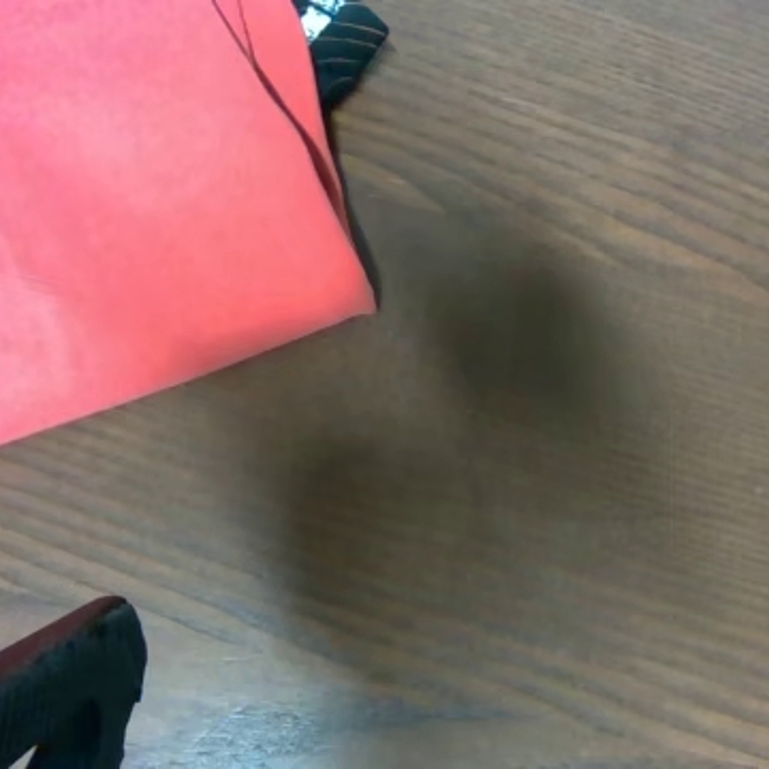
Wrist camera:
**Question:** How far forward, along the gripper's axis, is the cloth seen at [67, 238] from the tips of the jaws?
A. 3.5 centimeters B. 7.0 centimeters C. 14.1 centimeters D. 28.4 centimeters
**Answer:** C. 14.1 centimeters

